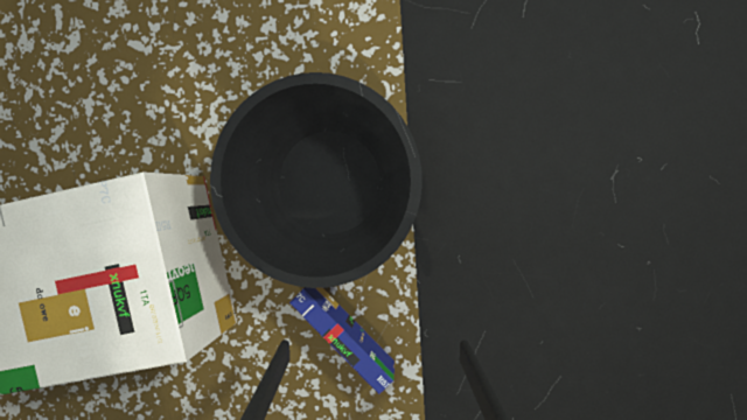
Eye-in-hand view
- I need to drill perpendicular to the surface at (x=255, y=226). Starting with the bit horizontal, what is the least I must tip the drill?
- about 22 deg
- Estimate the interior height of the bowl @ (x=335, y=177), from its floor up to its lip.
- about 3.4 centimetres
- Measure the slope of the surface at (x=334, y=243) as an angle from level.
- about 59 deg
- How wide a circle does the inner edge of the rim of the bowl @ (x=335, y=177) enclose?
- about 8.2 centimetres
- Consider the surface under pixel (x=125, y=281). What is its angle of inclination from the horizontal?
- about 0 deg
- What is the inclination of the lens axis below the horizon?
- about 84 deg
